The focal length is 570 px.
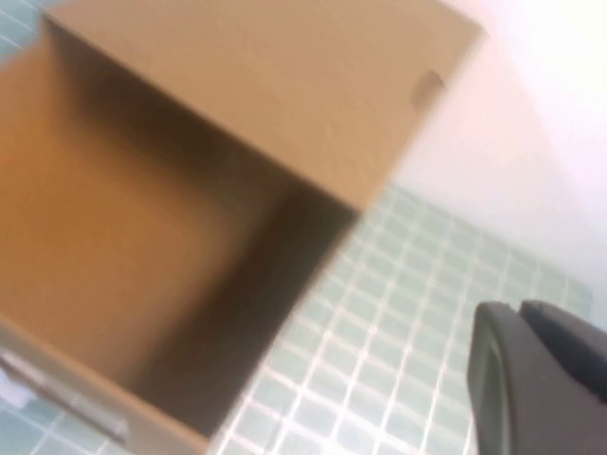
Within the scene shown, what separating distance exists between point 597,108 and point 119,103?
1.795 ft

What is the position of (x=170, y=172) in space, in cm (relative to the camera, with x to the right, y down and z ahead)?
(-12.0, -5.8, 54.9)

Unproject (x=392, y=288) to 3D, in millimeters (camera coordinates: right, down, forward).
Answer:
(121, 69, 718)

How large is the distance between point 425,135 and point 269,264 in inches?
14.19

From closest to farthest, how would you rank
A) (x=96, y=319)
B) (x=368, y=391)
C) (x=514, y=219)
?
(x=96, y=319) → (x=368, y=391) → (x=514, y=219)

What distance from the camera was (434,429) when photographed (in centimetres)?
62.0

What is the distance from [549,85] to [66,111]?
54.0cm

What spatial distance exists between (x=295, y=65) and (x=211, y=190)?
0.15 m

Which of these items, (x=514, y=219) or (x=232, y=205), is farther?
(x=514, y=219)

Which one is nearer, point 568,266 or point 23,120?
point 23,120

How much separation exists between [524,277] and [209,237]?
0.48 meters

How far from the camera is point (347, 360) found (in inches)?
25.06

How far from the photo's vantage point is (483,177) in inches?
31.51

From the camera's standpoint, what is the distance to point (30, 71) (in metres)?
0.47

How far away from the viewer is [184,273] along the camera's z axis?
0.52 m

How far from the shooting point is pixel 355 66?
0.49 m

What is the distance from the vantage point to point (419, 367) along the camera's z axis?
66.1 cm

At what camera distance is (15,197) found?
1.648ft

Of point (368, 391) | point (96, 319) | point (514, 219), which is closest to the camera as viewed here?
point (96, 319)

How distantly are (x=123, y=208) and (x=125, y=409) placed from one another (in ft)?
0.85

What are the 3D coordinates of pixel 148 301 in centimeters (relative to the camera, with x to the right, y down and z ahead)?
(-13.0, 6.0, 50.6)

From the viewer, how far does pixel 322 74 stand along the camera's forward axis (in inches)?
18.85
